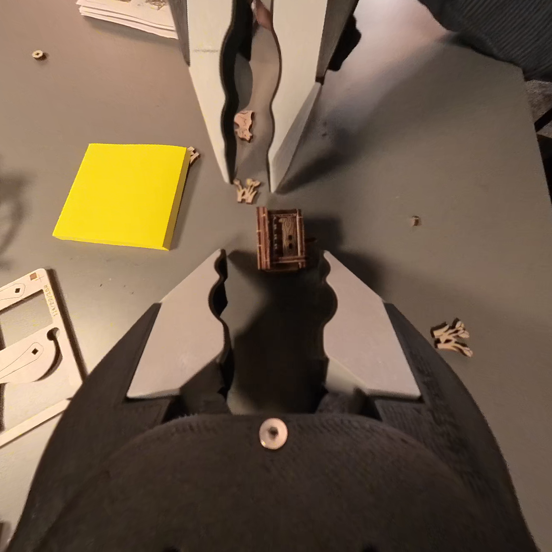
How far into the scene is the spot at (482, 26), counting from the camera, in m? roughly 0.180 meters
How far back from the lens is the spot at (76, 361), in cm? roughly 13.8 centimeters
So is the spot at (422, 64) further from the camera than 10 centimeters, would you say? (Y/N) Y
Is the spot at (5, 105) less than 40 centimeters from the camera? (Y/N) Y
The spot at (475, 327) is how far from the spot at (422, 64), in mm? roughly 220 millimeters
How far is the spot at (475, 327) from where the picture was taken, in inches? roughly 5.5 inches
